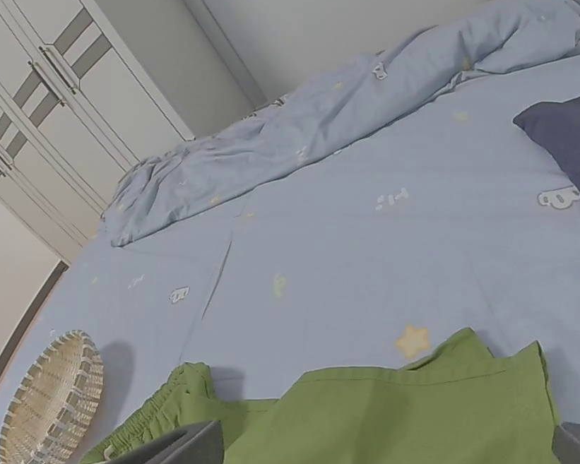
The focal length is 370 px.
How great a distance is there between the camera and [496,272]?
0.314 meters

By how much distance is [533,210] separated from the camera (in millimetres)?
338

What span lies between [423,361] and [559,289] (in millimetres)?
140

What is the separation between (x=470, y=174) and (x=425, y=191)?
6.5 centimetres

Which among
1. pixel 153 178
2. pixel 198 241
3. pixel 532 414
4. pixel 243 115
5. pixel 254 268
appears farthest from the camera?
pixel 243 115

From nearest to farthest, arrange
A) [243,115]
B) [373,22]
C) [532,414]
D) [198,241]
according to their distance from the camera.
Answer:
1. [532,414]
2. [198,241]
3. [373,22]
4. [243,115]

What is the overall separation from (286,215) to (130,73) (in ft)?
3.460

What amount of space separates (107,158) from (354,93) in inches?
51.38

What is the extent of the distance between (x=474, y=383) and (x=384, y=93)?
0.581m

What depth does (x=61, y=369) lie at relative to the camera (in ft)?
2.191

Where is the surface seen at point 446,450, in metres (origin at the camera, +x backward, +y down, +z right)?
(-0.206, 0.148, 0.100)

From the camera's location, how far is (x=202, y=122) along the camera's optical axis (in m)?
1.483

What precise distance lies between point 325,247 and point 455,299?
0.215 m

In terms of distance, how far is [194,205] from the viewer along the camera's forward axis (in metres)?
0.897

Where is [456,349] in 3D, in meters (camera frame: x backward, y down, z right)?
(-0.277, 0.100, 0.138)

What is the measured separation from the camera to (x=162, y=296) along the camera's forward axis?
688mm

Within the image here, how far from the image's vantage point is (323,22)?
4.826ft

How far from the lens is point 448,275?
1.142 feet

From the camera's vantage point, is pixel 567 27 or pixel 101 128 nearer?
pixel 567 27

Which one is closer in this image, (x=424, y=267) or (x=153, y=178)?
(x=424, y=267)

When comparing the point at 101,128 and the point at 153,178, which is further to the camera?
the point at 101,128

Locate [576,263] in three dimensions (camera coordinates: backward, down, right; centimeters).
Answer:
(-26.6, 2.7, 25.8)

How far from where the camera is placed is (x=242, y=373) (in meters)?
0.421
